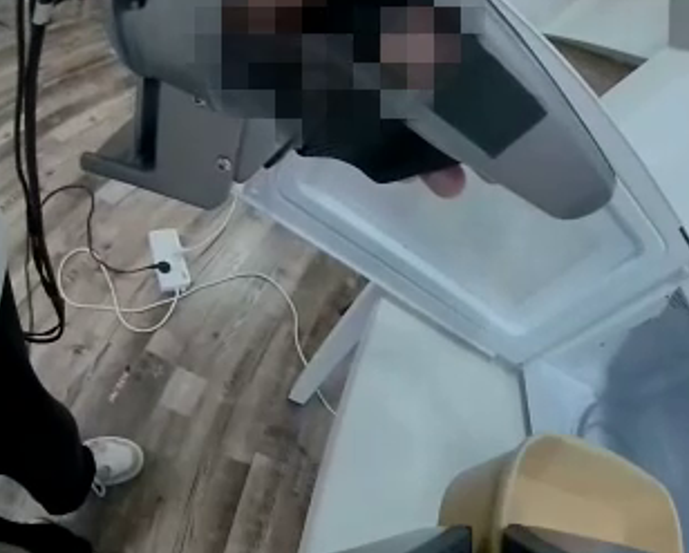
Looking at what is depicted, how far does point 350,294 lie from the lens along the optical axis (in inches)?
53.85

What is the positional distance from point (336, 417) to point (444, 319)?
152 millimetres

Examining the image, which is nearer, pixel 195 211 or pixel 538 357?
pixel 538 357

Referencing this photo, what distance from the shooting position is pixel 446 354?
1.102ft

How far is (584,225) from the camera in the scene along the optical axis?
0.772ft

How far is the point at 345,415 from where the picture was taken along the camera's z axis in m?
0.254

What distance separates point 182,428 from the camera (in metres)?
0.855

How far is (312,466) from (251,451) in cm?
17.3

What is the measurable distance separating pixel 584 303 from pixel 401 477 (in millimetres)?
238

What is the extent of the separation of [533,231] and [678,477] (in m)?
0.447

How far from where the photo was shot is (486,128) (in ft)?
0.263

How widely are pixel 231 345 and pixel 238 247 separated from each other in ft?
1.263

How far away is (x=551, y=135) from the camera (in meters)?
0.077

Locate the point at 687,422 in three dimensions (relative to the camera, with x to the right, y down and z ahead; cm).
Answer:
(49.8, 20.1, 29.0)

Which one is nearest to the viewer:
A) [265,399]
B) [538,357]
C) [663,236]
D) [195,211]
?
[663,236]

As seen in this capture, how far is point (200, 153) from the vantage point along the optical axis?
120mm

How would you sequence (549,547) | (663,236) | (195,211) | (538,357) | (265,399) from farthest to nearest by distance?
(195,211), (265,399), (538,357), (663,236), (549,547)

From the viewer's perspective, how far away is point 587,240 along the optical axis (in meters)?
0.242

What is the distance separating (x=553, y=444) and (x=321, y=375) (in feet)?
2.764

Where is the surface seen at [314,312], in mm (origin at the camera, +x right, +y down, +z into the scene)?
(-108, 124, 1254)

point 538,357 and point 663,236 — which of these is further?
point 538,357

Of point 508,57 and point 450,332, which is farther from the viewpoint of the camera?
point 450,332

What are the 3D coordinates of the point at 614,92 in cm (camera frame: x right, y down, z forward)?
(100.4, -84.8, 106.6)
